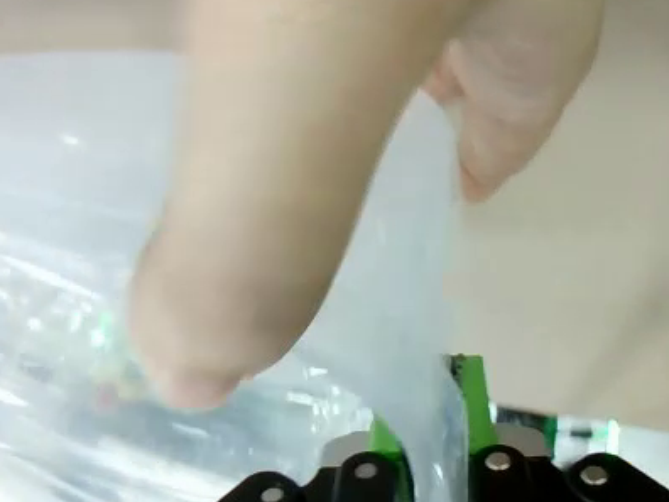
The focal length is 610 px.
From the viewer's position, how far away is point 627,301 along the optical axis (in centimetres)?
38.5

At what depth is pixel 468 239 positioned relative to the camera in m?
0.392

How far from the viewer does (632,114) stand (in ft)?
0.951

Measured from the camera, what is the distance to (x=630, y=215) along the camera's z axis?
33.6 cm

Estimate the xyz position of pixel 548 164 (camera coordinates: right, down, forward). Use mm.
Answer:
(120, -50, 331)

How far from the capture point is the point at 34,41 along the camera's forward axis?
387 millimetres

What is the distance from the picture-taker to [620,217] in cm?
33.9

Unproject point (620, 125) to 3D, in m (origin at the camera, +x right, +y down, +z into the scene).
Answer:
(0.151, -0.068, 0.297)

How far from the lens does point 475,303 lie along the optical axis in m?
0.435

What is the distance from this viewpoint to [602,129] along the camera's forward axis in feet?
0.995

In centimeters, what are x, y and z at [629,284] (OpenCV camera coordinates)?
(19.5, 2.2, 37.4)

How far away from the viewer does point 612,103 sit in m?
0.290
